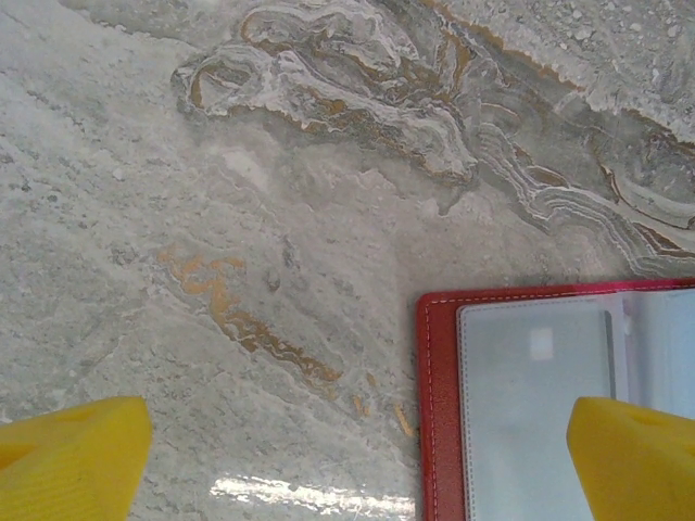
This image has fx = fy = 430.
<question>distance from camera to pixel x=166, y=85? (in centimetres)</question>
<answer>13.7</answer>
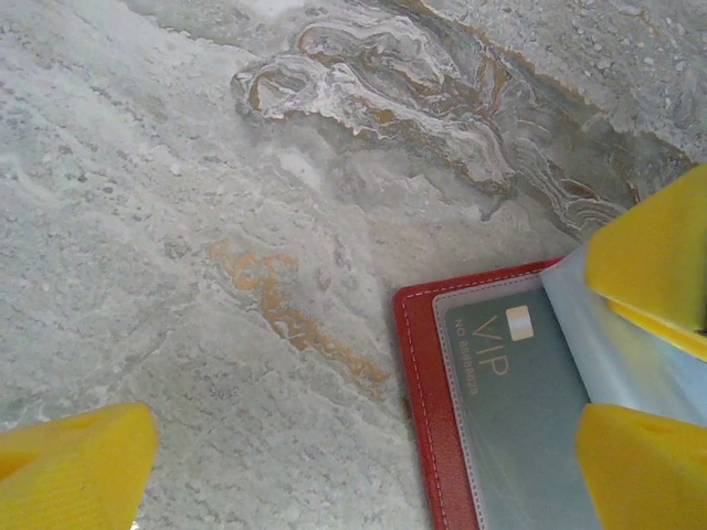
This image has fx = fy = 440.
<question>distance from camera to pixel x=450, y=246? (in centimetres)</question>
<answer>15.5</answer>
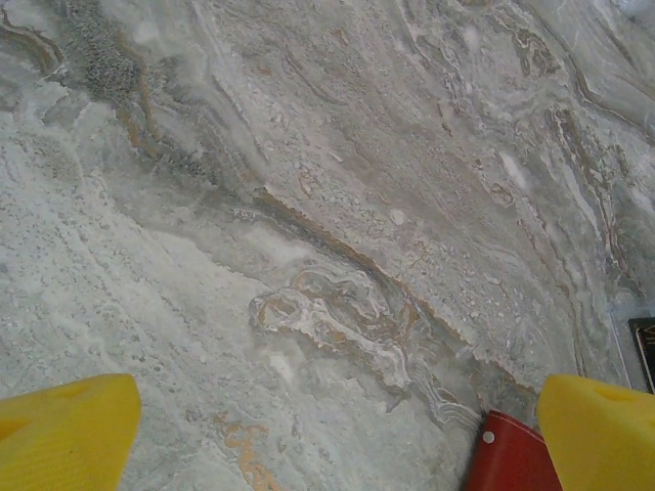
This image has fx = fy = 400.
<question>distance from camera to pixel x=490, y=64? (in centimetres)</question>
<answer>31.7</answer>
